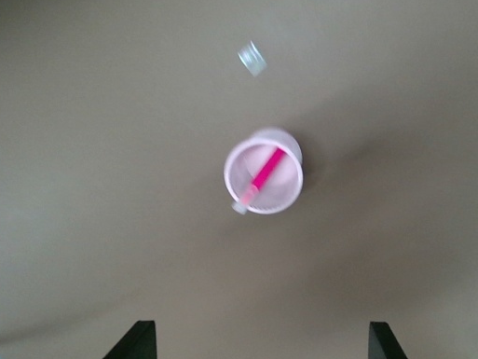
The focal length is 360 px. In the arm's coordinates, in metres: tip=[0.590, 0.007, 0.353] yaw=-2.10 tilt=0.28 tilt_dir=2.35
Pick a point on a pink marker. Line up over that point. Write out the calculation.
Pink marker: pixel (266, 172)
Where the gripper would land: (297, 150)
Gap right in the image ≈ -0.037 m
Gap up in the image ≈ -0.017 m
Image right, in the arm's axes = (cos(yaw), sin(yaw)) = (cos(-2.10), sin(-2.10)) = (-0.505, -0.863)
Image up, in the arm's axes = (-sin(yaw), cos(yaw)) = (0.863, -0.505)
Move = gap right × image right + gap up × image up = -0.037 × (-0.505, -0.863) + (-0.017) × (0.863, -0.505) = (0.004, 0.041) m
New position = tip + move = (0.590, 0.007) + (0.004, 0.041) = (0.594, 0.048) m
Distance to move = √(0.004² + 0.041²) = 0.041 m
Lined up before moving (within 0.02 m)? 0.041 ≥ 0.02, so no
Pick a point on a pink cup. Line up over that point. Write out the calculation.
Pink cup: pixel (293, 192)
Where the gripper would land: (297, 150)
Gap right in the image ≈ -0.002 m
Gap up in the image ≈ -0.040 m
Image right, in the arm's axes = (cos(yaw), sin(yaw)) = (cos(-2.10), sin(-2.10)) = (-0.505, -0.863)
Image up, in the arm's axes = (-sin(yaw), cos(yaw)) = (0.863, -0.505)
Move = gap right × image right + gap up × image up = -0.002 × (-0.505, -0.863) + (-0.040) × (0.863, -0.505) = (-0.034, 0.022) m
New position = tip + move = (0.590, 0.007) + (-0.034, 0.022) = (0.556, 0.029) m
Distance to move = √((-0.034)² + 0.022²) = 0.040 m
Lined up before moving (within 0.02 m)? 0.040 ≥ 0.02, so no
